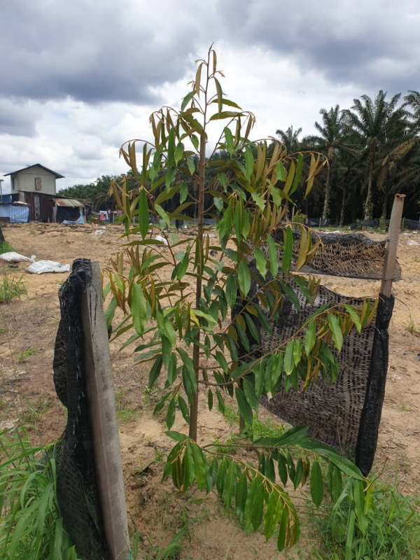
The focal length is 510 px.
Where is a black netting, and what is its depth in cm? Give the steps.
Pixel: (352, 385)
Edge pixels: (253, 261), (367, 473)
Span in the image = √((367 - 253)² + (473 - 261)²) = 241 px
True span ≈ 108.9 cm
Depth = focal length · true span / span in the image = 510 · 108.9 / 241 = 230.5 cm
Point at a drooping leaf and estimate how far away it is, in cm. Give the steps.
Pixel: (143, 213)
Edge pixels: (143, 188), (143, 239)
Span in the image = 239 - 188 = 51 px
True span ≈ 15.6 cm
Depth = focal length · true span / span in the image = 510 · 15.6 / 51 = 156.0 cm
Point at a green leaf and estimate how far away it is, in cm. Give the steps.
Pixel: (241, 495)
Edge pixels: (239, 520), (243, 470)
Span in the image = √((243 - 239)² + (520 - 470)²) = 50 px
True span ≈ 16.8 cm
Depth = focal length · true span / span in the image = 510 · 16.8 / 50 = 171.4 cm
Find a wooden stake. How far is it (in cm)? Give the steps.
Pixel: (392, 245)
Edge pixels: (385, 295), (399, 194)
Span in the image = √((399 - 385)² + (295 - 194)²) = 102 px
True span ≈ 41.5 cm
Depth = focal length · true span / span in the image = 510 · 41.5 / 102 = 207.5 cm
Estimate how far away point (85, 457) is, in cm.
172.2
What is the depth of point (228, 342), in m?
2.093
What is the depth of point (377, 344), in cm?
217.0
